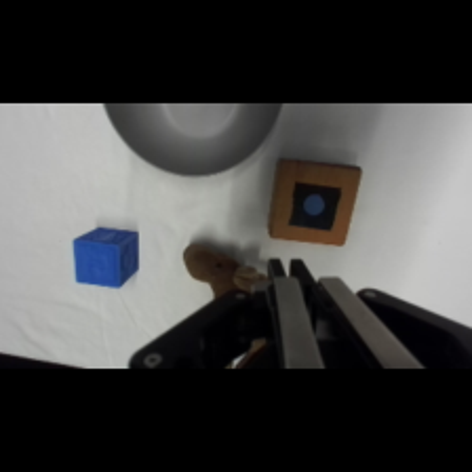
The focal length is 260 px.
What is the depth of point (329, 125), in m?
0.293
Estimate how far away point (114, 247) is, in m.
0.302
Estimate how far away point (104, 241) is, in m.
0.307
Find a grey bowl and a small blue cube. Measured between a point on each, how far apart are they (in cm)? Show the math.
Grey bowl: pixel (178, 138), depth ≈ 29.9 cm
Small blue cube: pixel (104, 258), depth ≈ 30.5 cm
Difference in the image plane ≈ 16.8 cm
Depth difference = 30.5 - 29.9 = 0.6 cm
Total distance = √(difference in the image plane² + depth difference²) = √(16.8² + 0.6²) = 16.8 cm
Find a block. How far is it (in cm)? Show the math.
Pixel: (312, 203)
Opposite edges: (272, 197), (352, 207)
Span in pixels = √((352 - 272)² + (207 - 197)²) = 81 px
True span ≈ 8.9 cm
Depth = focal length × true span / span in pixels = 260 × 8.9 / 81 = 28.6 cm
